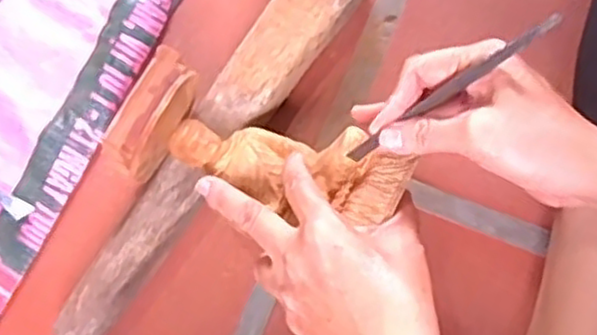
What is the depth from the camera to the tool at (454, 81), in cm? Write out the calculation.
Edges: (348, 157), (559, 16)
Actual size across the line of sight: about 13.9 cm
Apparent size = sqrt((559 - 348)^2 + (157 - 16)^2) = 254 px
Focal length: about 730 px
Distance from the camera = focal length * actual size / apparent size = 730 * 13.9 / 254 = 39.9 cm
